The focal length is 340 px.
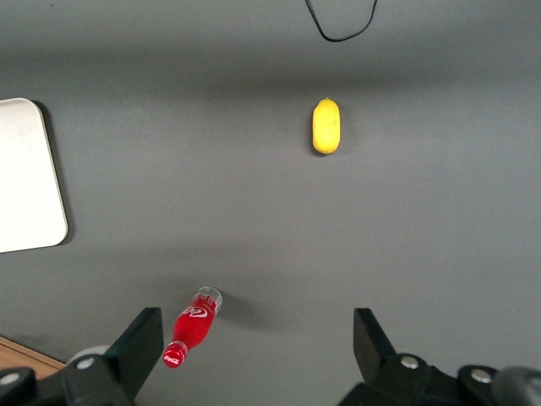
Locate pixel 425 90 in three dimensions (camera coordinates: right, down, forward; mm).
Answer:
(244, -179, 550)

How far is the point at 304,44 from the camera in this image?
544mm

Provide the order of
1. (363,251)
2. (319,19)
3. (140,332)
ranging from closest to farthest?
(140,332) → (319,19) → (363,251)

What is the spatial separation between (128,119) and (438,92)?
20.32 inches

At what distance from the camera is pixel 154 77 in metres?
0.56

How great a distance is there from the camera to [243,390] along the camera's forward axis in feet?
2.10

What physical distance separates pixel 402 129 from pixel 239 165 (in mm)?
280

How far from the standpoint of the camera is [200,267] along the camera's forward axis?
607 mm

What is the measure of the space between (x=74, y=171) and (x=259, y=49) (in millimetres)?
379

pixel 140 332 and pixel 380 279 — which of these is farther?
pixel 380 279

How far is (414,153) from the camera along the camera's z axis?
1.851 ft

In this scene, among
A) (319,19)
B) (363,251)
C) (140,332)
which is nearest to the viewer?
(140,332)

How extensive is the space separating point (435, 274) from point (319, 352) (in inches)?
9.95

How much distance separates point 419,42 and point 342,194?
0.27 meters

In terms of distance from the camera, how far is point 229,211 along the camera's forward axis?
23.18 inches

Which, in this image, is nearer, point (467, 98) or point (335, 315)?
point (467, 98)

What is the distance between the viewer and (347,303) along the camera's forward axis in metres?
0.61

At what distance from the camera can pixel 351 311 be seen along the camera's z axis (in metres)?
0.61

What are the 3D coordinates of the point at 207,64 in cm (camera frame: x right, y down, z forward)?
(-11.2, -22.4, 55.4)

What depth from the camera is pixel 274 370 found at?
63.1cm

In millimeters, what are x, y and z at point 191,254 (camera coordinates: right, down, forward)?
(-152, 97, 603)

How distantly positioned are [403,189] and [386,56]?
0.22 meters

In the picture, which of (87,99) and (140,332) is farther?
(87,99)
